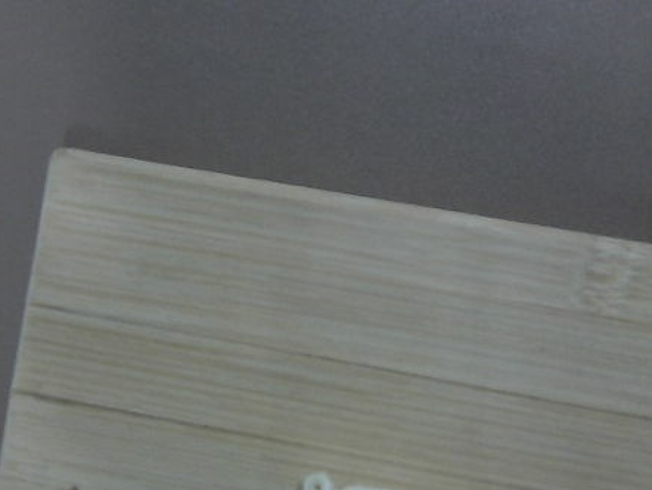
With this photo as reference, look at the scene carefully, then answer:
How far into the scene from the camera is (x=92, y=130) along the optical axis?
0.192m

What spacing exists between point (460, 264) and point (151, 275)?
7.9 cm

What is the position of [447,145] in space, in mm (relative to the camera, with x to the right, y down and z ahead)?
(33, -27, 188)

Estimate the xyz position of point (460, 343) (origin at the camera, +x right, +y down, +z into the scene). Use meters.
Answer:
(0.034, 0.025, 0.172)

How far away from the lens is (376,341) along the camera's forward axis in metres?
0.173

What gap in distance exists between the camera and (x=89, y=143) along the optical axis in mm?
192

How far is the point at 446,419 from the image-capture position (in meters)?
0.172

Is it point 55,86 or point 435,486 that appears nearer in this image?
point 435,486

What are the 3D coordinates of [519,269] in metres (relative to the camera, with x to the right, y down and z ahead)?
(0.048, 0.006, 0.172)

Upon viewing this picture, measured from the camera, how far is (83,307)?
176 mm

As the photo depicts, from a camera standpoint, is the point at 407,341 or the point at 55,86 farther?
the point at 55,86

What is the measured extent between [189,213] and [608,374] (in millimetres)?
113

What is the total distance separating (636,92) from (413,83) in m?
0.060

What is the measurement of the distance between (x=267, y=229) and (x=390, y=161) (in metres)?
0.041

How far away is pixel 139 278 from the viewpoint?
0.576 ft

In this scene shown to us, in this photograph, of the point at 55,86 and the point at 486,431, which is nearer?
the point at 486,431

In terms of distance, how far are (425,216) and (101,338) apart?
0.293ft

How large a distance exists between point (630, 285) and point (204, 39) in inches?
5.14

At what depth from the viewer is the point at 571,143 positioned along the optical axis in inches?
7.36

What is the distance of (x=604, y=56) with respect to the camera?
0.187 meters

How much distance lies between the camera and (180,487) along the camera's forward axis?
175 mm
